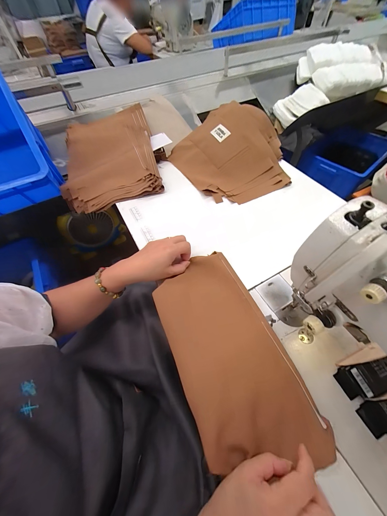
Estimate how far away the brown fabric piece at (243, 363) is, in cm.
31.4
